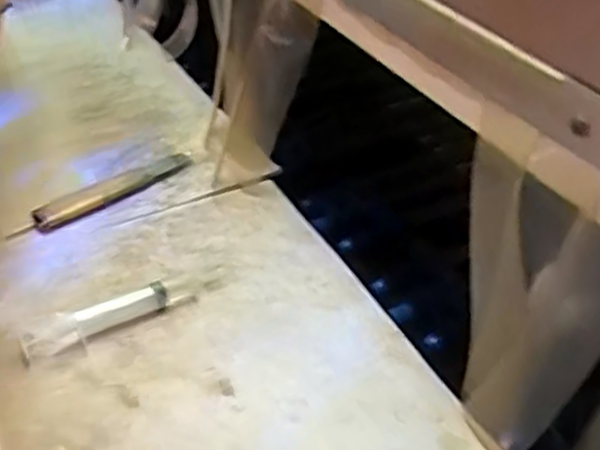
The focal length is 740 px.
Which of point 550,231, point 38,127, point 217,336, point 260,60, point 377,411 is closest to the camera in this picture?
point 550,231

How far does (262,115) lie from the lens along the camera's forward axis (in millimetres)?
665

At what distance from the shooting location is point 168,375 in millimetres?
535

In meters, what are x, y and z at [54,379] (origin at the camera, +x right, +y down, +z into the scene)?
(-0.177, 0.111, 0.526)

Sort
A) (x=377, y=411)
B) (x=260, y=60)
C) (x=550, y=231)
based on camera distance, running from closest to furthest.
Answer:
(x=550, y=231) < (x=377, y=411) < (x=260, y=60)

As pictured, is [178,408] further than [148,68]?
No

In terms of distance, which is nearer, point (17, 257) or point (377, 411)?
point (377, 411)

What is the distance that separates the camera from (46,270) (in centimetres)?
62.4

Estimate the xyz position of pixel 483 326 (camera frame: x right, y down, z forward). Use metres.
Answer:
(0.118, 0.066, 0.484)

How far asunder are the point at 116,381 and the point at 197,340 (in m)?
0.072

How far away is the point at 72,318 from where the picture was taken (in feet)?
1.776

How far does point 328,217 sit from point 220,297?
195 mm

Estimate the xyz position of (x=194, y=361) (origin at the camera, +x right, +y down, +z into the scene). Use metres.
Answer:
(-0.079, 0.102, 0.548)

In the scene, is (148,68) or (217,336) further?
(148,68)

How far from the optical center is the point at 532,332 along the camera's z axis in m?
0.447

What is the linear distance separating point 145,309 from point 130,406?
0.084 m

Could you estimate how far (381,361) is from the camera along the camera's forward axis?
1.787 feet

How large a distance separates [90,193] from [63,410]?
0.238 metres

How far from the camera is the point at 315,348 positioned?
0.556 meters

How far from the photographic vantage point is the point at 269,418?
50.6cm

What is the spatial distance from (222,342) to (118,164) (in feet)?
0.822

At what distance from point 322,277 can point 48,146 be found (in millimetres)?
393

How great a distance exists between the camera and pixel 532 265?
43.0 centimetres
